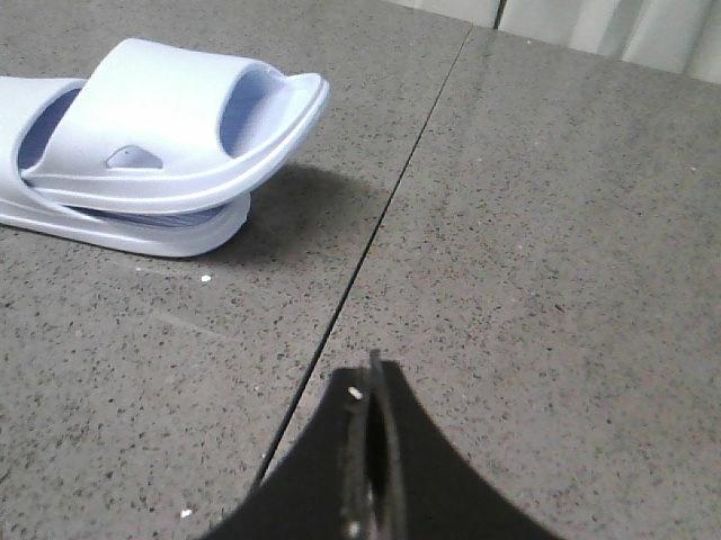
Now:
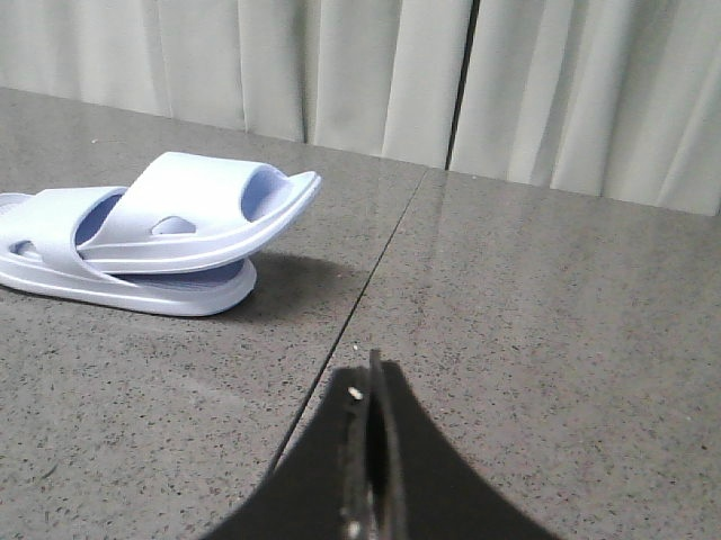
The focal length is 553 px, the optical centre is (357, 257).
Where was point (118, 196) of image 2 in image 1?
[72, 95]
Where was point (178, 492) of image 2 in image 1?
[151, 507]
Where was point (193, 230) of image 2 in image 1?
[159, 165]
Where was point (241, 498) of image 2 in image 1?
[223, 518]
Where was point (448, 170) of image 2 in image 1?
[498, 30]
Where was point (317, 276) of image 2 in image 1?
[325, 197]
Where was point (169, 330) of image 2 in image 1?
[145, 275]
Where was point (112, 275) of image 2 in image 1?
[69, 207]
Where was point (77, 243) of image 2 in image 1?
[20, 167]
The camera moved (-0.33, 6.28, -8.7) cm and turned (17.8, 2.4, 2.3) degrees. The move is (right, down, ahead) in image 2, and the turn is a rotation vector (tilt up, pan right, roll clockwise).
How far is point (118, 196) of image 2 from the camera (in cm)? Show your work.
Same point in image 1: (72, 95)
Lens distortion: small
Corrected for the turn = (72, 95) rotated by (-17.8, -2.4, -2.3) degrees = (51, 281)
Disparity in y = 281 - 196 = 85 px
Pixels from centre = 281 - 257 = 24 px
Depth = (focal length × move down - pixels from centre × move ahead) / disparity = (553 × 6.28 - 24 × (-8.7)) / 85 = (3472.84 - (-208.8)) / 85 = 3681.64 / 85 = 43.3 cm
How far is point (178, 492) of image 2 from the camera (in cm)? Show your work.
Same point in image 1: (151, 507)
Lens distortion: small
Corrected for the turn = (151, 507) rotated by (-17.8, -2.4, -2.3) degrees = (89, 777)
Disparity in y = 777 - 492 = 285 px
Pixels from centre = 777 - 257 = 520 px
Depth = (focal length × move down - pixels from centre × move ahead) / disparity = (553 × 6.28 - 520 × (-8.7)) / 285 = (3472.84 - (-4524)) / 285 = 7996.84 / 285 = 28.1 cm
